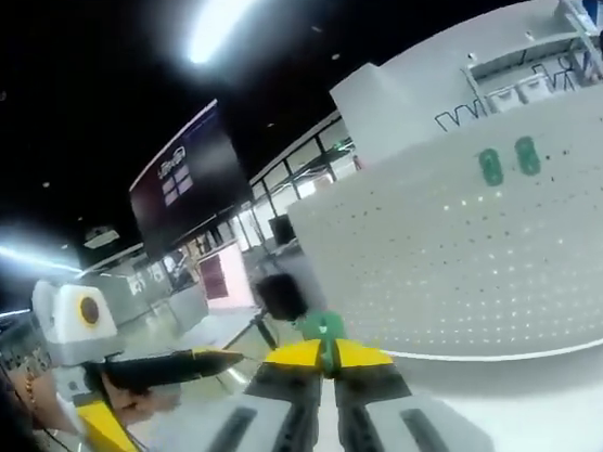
Prompt: is the spot at pixel (297, 112) closer than 30 feet to the camera
(1) Yes (2) No
Response: (1)

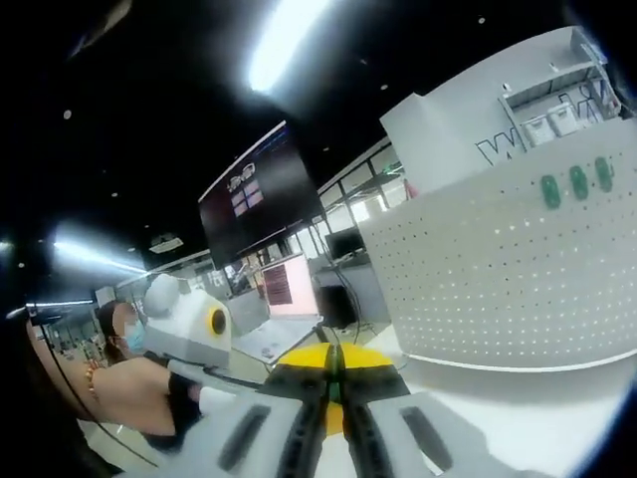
Prompt: is the spot at pixel (436, 173) closer than 3 feet to the camera
(1) Yes (2) No
Response: (2)

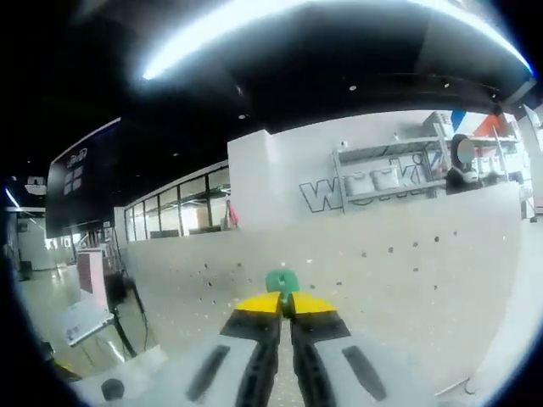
Prompt: is the spot at pixel (406, 102) closer than 2.7 feet to the camera
(1) No (2) Yes
Response: (1)

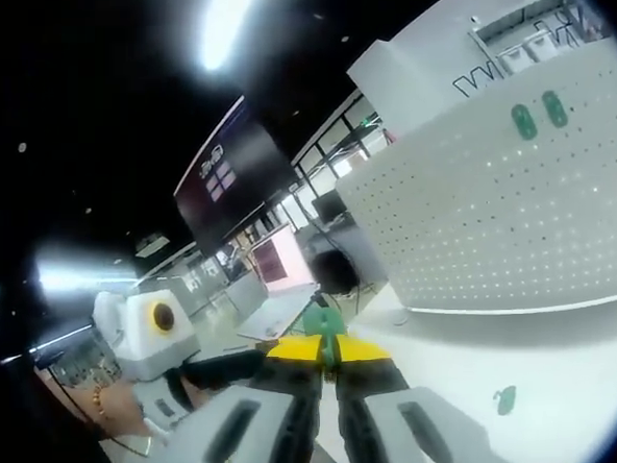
Prompt: is the spot at pixel (408, 59) closer than 3 feet to the camera
(1) Yes (2) No
Response: (2)

